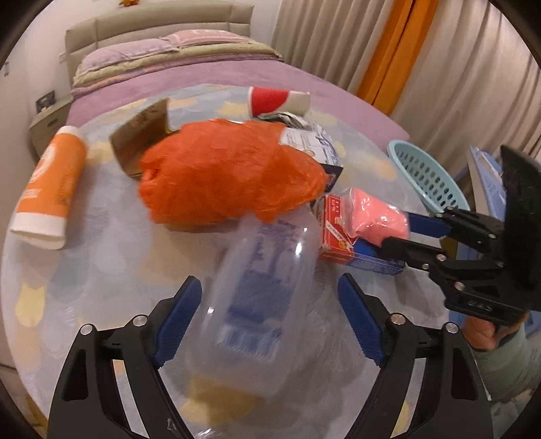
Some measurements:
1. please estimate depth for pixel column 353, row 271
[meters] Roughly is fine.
It's roughly 0.16m from the lens.
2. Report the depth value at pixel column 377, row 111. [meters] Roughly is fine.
1.13m or so.
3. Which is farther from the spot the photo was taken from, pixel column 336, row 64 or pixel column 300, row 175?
Pixel column 336, row 64 is further away.
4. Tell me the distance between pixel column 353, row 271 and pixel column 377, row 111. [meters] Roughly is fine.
Around 1.43m, point to point.
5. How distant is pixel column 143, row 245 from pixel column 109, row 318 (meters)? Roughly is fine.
Estimated: 0.06m.
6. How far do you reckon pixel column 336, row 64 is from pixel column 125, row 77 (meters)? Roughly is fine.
Close to 1.90m.
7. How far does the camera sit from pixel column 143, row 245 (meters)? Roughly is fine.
Roughly 0.13m from the viewpoint.
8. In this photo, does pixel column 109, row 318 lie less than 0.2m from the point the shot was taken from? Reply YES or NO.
YES
